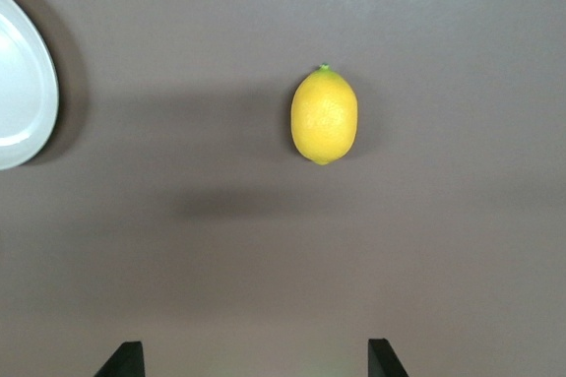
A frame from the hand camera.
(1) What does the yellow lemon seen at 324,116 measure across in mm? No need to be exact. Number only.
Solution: 62
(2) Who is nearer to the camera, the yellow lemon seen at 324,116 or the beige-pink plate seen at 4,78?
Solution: yellow lemon
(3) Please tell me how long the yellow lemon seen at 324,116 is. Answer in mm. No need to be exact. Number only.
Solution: 93
